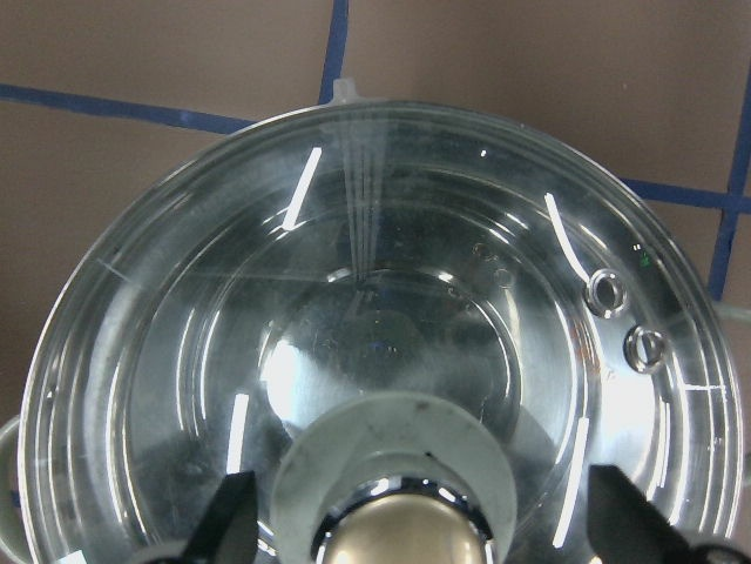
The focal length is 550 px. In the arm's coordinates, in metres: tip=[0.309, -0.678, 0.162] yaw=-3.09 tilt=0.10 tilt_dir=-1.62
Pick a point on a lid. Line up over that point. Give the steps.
Lid: at (350, 252)
Spot straight below the gripper: (418, 478)
Offset right in the image: about -0.022 m
Offset up in the image: about 0.071 m
Image right, in the arm's axes = (cos(yaw), sin(yaw)) = (cos(-3.09), sin(-3.09)) = (-0.999, -0.052)
Image up, in the arm's axes = (-sin(yaw), cos(yaw)) = (0.052, -0.999)
Move = offset right * image right + offset up * image up = -0.022 * (-0.999, -0.052) + 0.071 * (0.052, -0.999) = (0.026, -0.070) m
Target = tip + move = (0.309, -0.678) + (0.026, -0.070) = (0.335, -0.748) m
Length of the move = sqrt(0.026^2 + (-0.070)^2) = 0.075 m
Lined up to begin with (within 0.02 m)? 0.075 >= 0.02, so no
